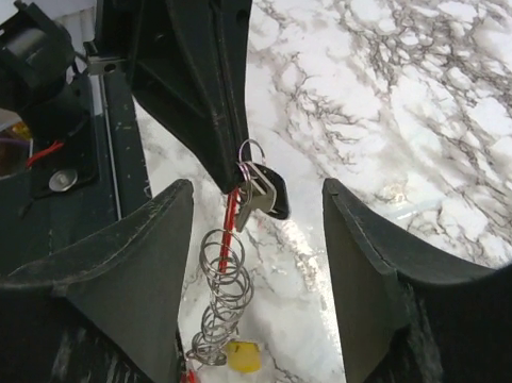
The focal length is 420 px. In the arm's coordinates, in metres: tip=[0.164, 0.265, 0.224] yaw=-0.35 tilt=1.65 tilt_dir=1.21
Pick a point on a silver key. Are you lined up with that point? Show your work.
Silver key: at (260, 195)
Going straight down, the gripper lands at: (295, 368)
Offset right in the image ≈ -0.004 m
Offset up in the image ≈ 0.027 m
Image right, in the arm's axes = (cos(yaw), sin(yaw)) = (cos(-0.35), sin(-0.35)) = (0.939, -0.343)
Image up, in the arm's axes = (-sin(yaw), cos(yaw)) = (0.343, 0.939)
Move = offset right × image right + offset up × image up = -0.004 × (0.939, -0.343) + 0.027 × (0.343, 0.939) = (0.006, 0.027) m
Target = tip + move = (0.164, 0.265) + (0.006, 0.027) = (0.170, 0.292) m
Distance to move = √(0.006² + 0.027²) = 0.028 m
Lined up (within 0.02 m)? 0.028 ≥ 0.02, so no
